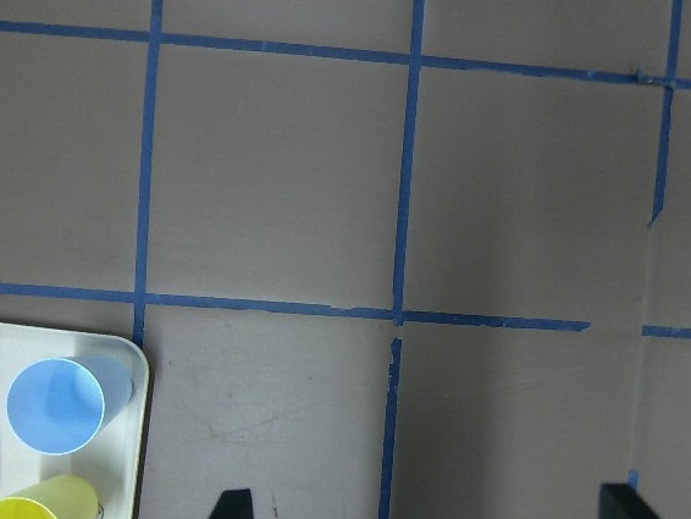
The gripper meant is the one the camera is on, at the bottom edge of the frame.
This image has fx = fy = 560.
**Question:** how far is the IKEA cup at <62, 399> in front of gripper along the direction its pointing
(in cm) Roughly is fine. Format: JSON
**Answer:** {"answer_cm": 31}

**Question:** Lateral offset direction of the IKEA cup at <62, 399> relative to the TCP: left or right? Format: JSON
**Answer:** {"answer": "left"}

